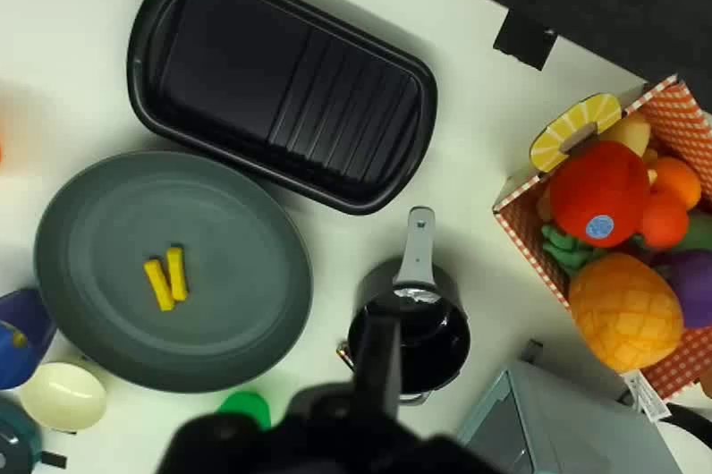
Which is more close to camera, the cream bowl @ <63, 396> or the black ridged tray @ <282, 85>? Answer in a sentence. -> Of the cream bowl @ <63, 396> and the black ridged tray @ <282, 85>, the camera is closer to the black ridged tray.
